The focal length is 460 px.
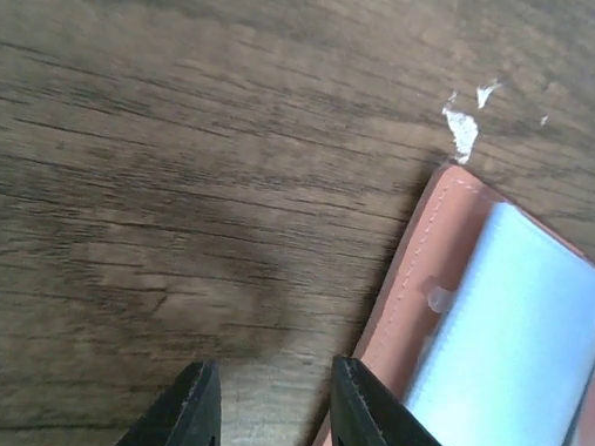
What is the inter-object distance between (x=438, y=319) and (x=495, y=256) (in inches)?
0.85

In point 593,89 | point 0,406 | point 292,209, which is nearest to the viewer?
point 0,406

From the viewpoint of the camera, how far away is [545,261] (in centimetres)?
12.6

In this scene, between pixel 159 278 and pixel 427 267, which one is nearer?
pixel 159 278

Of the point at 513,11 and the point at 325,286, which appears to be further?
the point at 513,11

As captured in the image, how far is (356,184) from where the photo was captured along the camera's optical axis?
11.2 centimetres

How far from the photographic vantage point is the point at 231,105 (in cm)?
9.7

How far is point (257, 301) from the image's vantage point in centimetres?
10.3

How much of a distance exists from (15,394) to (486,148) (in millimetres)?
127

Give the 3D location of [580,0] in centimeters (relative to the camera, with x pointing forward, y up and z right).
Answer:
(14.3, 6.8, 8.6)

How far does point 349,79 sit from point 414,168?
2.9cm

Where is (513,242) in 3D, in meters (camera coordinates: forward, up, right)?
(0.120, -0.005, 0.055)

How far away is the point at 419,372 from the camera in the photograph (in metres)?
0.113

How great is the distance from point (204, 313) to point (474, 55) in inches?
3.86

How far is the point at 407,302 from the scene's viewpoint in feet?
0.372

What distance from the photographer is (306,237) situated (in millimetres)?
107

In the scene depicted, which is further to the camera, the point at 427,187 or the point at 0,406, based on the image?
the point at 427,187

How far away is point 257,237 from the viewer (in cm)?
10.2

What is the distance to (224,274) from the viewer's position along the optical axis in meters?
0.099

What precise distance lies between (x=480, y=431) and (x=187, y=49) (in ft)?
0.383

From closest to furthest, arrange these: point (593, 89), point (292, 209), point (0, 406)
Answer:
1. point (0, 406)
2. point (292, 209)
3. point (593, 89)

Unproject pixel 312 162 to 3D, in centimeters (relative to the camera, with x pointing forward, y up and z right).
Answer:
(10.7, 1.4, 0.3)

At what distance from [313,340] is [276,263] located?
0.022m
